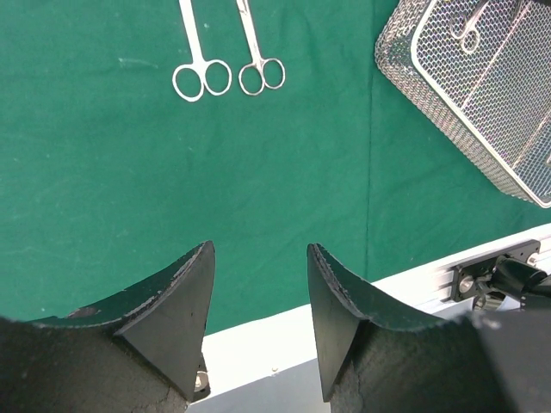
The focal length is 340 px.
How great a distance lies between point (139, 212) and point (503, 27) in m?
0.484

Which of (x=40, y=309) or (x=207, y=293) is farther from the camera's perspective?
(x=40, y=309)

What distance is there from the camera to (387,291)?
49.7 cm

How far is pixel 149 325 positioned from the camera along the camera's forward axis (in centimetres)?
7.3

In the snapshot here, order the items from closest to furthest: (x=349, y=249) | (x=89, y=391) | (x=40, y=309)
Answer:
(x=89, y=391)
(x=40, y=309)
(x=349, y=249)

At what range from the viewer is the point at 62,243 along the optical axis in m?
0.312

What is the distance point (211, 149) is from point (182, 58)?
0.085 metres

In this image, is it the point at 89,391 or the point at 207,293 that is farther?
the point at 207,293

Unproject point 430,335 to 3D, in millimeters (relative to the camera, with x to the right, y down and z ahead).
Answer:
(19, 15, 41)

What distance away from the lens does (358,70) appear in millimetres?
366

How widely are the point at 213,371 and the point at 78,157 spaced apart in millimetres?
296

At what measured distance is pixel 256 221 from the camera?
37.9 cm

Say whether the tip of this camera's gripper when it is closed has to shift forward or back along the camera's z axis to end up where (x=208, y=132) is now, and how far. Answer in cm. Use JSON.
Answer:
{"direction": "forward", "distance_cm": 18.1}

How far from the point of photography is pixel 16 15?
25.1 centimetres

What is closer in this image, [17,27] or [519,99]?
[17,27]

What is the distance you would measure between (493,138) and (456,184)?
8.3cm

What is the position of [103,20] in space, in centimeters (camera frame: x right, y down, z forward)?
(-13.8, -15.4, 27.1)

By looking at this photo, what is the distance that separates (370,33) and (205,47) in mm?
178

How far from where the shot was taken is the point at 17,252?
30.1 centimetres

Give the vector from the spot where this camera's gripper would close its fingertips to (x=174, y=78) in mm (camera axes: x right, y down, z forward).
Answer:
(-84, -136, 153)

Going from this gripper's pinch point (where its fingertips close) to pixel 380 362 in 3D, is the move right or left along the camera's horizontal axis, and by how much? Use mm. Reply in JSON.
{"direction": "right", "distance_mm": 22}

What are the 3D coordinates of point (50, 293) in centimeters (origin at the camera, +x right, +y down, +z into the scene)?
(-21.5, 8.0, 32.2)

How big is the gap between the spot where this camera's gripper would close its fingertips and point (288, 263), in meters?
0.269

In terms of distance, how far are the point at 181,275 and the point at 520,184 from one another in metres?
0.470

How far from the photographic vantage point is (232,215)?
1.201ft

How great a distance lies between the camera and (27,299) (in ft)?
1.038

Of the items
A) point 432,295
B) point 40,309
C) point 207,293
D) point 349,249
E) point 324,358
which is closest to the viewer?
point 324,358
